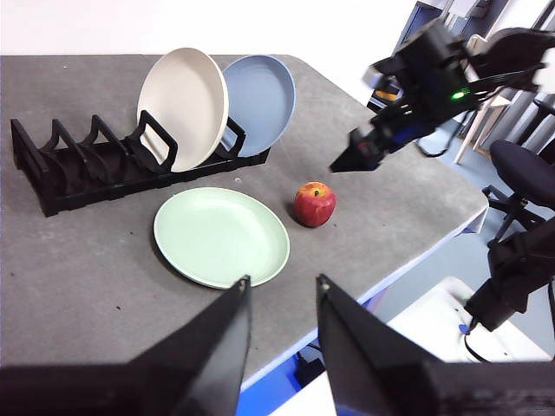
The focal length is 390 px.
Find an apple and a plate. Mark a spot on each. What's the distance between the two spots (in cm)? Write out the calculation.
Apple: at (315, 198), depth ≈ 64.7 cm
Plate: at (217, 234), depth ≈ 59.3 cm
Difference across the image ≈ 16.2 cm
Depth difference = 64.7 − 59.3 = 5.4 cm
Straight-line distance = √(difference across the image² + depth difference²) = √(16.2² + 5.4²) = 17.1 cm
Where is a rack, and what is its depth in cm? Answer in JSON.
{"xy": [78, 175], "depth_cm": 57.8}
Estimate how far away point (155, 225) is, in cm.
53.9
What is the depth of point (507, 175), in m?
2.109
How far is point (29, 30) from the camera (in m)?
0.763
